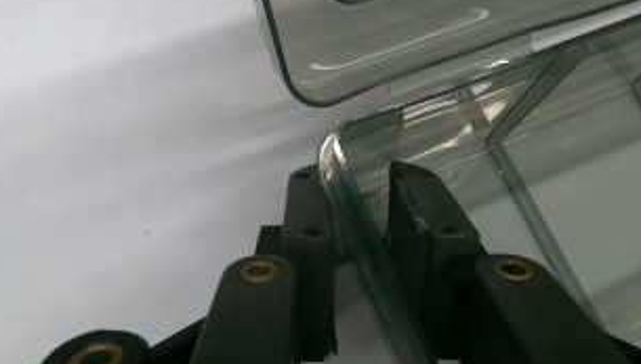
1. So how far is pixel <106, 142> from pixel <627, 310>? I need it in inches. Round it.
They're about 5 inches apart.
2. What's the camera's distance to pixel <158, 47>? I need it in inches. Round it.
I'd say 5 inches.
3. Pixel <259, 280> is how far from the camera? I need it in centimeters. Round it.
I'd estimate 7 centimeters.
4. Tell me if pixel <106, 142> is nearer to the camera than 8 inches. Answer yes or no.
Yes
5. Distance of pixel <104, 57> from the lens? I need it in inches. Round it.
About 5 inches from the camera.
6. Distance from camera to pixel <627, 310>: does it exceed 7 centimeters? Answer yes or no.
Yes
